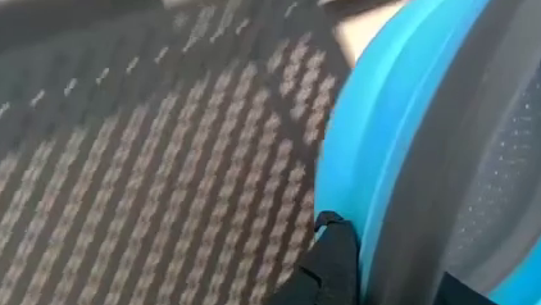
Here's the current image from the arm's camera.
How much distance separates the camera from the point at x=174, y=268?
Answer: Approximately 260 millimetres.
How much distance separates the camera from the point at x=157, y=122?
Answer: Approximately 272 millimetres.
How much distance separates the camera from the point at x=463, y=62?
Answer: Approximately 60 millimetres.
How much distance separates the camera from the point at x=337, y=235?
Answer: Approximately 91 millimetres.
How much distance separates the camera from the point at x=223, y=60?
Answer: Approximately 289 millimetres.
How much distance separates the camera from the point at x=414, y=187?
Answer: Approximately 63 millimetres.
